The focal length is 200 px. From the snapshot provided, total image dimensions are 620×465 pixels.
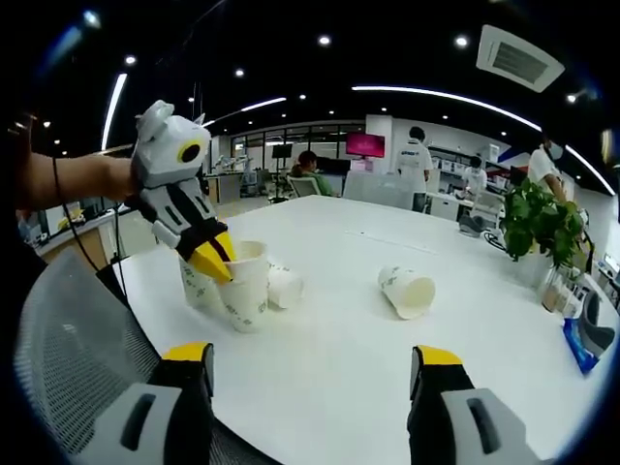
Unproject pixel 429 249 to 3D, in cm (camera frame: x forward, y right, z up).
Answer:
(55.0, 36.4, 0.2)

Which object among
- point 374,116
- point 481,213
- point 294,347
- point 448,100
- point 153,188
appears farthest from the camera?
point 374,116

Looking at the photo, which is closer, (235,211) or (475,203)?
(475,203)

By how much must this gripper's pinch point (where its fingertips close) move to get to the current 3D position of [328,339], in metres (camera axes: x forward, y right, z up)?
(0.122, 0.013, -0.062)

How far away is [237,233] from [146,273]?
0.311 metres

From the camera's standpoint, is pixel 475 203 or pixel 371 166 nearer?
pixel 475 203

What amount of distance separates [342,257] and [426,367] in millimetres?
409

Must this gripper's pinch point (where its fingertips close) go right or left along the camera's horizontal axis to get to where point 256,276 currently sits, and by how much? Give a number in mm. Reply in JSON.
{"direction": "left", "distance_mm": 72}

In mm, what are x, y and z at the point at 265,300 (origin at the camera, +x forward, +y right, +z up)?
(254, -58, -66)

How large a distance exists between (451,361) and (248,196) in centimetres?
554.8

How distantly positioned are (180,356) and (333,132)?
5937 millimetres

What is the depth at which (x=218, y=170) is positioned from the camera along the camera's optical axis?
4.791m

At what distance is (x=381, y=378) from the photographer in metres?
0.189

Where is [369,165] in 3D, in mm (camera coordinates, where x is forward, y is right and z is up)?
(3007, 954, 1377)

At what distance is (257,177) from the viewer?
509.5 cm

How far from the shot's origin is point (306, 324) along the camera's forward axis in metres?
0.276

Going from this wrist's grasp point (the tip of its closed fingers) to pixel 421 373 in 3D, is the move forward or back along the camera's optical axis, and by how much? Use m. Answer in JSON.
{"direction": "back", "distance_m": 0.055}

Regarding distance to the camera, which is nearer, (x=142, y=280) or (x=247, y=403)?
(x=247, y=403)

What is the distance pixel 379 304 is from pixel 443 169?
5.165 metres

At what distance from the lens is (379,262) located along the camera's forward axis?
1.522 ft

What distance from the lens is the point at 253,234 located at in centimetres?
60.1

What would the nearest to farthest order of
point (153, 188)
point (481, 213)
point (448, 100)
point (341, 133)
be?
point (153, 188) → point (481, 213) → point (448, 100) → point (341, 133)

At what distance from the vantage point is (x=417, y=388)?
71 mm

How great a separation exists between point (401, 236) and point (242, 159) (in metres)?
5.432

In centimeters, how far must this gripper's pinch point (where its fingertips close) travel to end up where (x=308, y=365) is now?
11.4

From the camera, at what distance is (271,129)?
513.6cm

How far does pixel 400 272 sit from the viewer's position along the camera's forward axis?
11.63 inches
